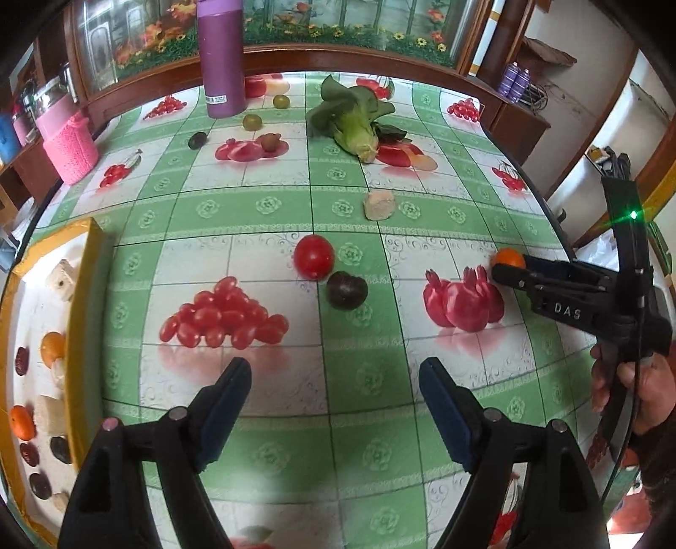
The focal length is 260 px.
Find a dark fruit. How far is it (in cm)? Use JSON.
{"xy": [346, 290], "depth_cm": 17.0}
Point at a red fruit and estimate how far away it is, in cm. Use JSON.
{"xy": [313, 254], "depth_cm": 17.3}
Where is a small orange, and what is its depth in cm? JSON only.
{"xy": [508, 256], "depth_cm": 20.0}
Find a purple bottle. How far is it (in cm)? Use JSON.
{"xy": [226, 90], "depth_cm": 26.1}
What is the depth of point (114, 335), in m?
0.148
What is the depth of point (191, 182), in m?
0.226
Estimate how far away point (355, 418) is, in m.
0.152
